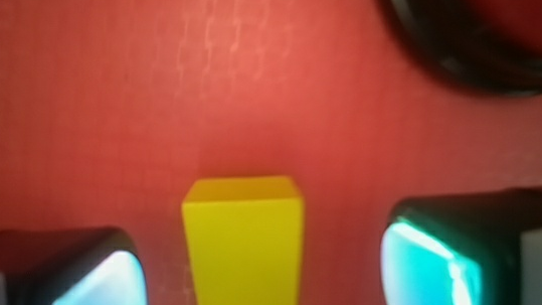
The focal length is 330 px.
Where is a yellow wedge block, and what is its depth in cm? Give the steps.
Position in the image: (243, 221)
Endpoints: (191, 266), (301, 262)
Apparent size = √((301 - 191)² + (266 - 262)²) = 110 px
Physical size ≈ 2.9 cm
Depth = focal length × physical size / apparent size = 330 × 2.9 / 110 = 8.7 cm
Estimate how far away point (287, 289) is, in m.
0.092
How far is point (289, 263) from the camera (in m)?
0.089
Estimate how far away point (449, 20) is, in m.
0.089
